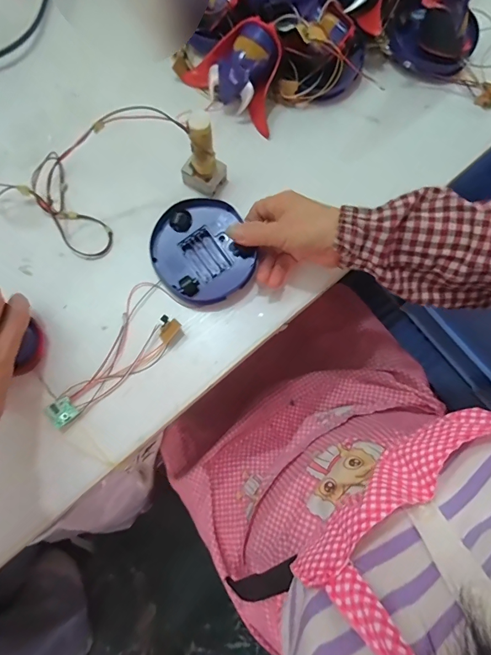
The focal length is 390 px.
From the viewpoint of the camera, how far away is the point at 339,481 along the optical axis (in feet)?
1.21

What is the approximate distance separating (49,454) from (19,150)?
34.9cm

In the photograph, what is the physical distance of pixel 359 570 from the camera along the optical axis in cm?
23.2

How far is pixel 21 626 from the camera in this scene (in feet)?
2.60

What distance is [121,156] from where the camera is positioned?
0.45 meters

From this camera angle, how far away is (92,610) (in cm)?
90.7

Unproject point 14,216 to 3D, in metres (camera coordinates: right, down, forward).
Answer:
(-0.258, -0.123, 0.431)

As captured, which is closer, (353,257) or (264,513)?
(353,257)

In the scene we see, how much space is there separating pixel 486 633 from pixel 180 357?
30.9 centimetres

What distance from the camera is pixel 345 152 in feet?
1.67

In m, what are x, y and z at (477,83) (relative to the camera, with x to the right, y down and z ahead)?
(0.293, -0.307, 0.487)

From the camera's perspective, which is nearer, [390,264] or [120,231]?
[390,264]

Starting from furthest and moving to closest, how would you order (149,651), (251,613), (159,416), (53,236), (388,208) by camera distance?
1. (149,651)
2. (251,613)
3. (53,236)
4. (159,416)
5. (388,208)

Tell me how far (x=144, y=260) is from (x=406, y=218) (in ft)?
0.88

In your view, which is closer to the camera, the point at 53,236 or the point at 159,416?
the point at 159,416

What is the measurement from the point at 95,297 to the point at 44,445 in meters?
0.15

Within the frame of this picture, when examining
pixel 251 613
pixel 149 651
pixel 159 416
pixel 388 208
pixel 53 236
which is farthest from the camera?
pixel 149 651

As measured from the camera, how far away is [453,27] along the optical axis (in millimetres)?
436

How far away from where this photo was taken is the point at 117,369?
1.290 feet

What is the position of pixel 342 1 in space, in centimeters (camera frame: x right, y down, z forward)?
(11.6, -38.9, 46.2)

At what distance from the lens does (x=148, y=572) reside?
3.311ft

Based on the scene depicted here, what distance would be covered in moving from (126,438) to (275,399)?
269 millimetres

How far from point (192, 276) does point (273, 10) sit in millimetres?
324
